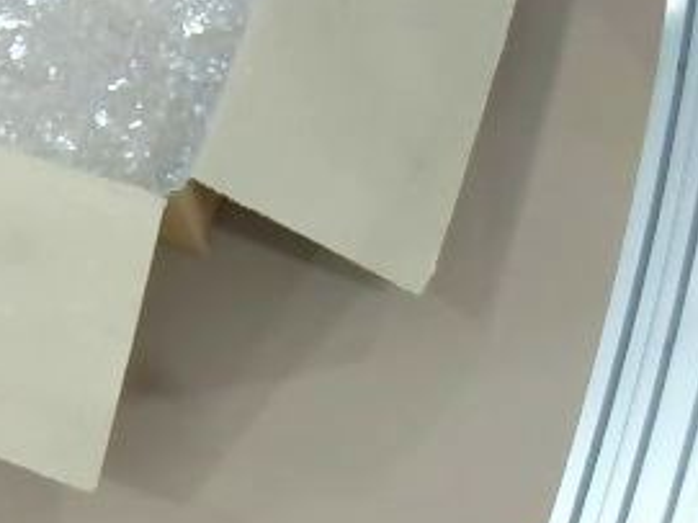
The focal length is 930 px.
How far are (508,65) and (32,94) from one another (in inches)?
9.13

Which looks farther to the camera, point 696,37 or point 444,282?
point 696,37

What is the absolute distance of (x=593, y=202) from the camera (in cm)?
43.9

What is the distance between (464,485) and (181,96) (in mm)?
220

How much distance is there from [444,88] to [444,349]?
0.116 m

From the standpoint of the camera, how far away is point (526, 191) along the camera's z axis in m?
0.439

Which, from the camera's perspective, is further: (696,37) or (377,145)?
(696,37)

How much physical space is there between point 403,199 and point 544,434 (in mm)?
129

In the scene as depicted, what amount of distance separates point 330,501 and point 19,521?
5.66 inches

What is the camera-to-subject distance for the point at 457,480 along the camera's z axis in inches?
16.20

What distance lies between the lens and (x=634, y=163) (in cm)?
44.4

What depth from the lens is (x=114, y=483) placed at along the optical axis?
1.328 feet

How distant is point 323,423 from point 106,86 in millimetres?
188

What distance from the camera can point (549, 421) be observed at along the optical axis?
16.46 inches

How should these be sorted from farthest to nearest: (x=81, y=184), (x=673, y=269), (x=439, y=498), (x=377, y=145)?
(x=673, y=269) > (x=439, y=498) > (x=377, y=145) > (x=81, y=184)

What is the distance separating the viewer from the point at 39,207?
298 millimetres

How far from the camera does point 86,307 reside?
29.3cm

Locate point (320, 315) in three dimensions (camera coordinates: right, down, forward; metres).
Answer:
(-0.013, 0.024, 0.423)

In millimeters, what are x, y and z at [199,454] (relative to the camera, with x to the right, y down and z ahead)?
(-66, 86, 409)

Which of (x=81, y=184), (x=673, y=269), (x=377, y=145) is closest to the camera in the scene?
(x=81, y=184)

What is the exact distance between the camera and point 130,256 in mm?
289

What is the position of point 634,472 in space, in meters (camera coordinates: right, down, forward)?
(0.181, 0.129, 0.559)

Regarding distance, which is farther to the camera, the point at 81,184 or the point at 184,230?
the point at 184,230
